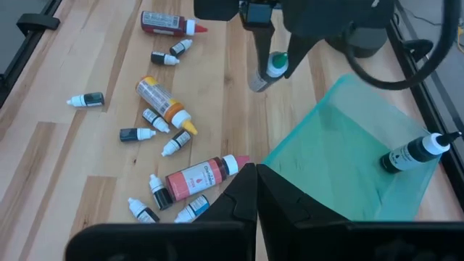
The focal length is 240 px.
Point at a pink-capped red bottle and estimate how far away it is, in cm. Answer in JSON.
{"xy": [191, 180], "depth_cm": 30.1}
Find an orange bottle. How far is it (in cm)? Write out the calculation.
Pixel: (155, 94)
Edge pixels: (141, 80), (195, 133)
Size in the image = √((195 − 141)² + (133 − 80)²) = 76 px
Actual size ≈ 11.6 cm
Depth = focal length × actual size / size in the image = 240 × 11.6 / 76 = 36.6 cm
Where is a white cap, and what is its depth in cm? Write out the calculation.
Pixel: (183, 116)
Edge pixels: (174, 125), (187, 112)
Size in the image = √((187 − 174)² + (125 − 112)²) = 18 px
Actual size ≈ 2.8 cm
Depth = focal length × actual size / size in the image = 240 × 2.8 / 18 = 37.3 cm
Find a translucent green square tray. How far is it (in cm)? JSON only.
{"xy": [355, 127], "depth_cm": 42.7}
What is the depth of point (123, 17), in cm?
45.7
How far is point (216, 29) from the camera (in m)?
0.485
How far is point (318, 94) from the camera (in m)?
0.450
